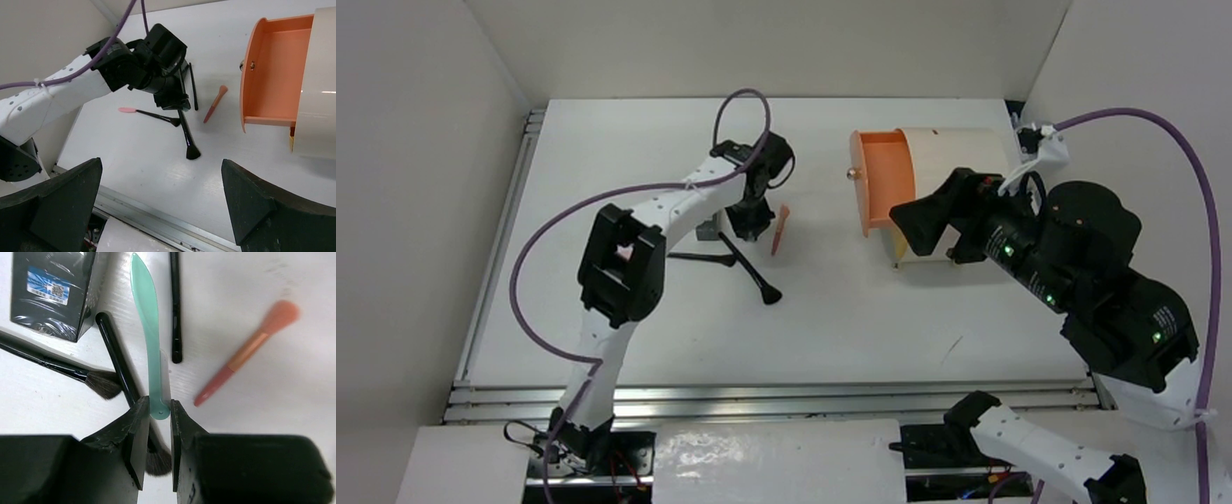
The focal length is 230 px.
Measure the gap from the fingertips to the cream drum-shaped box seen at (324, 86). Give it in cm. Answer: 25.0 cm
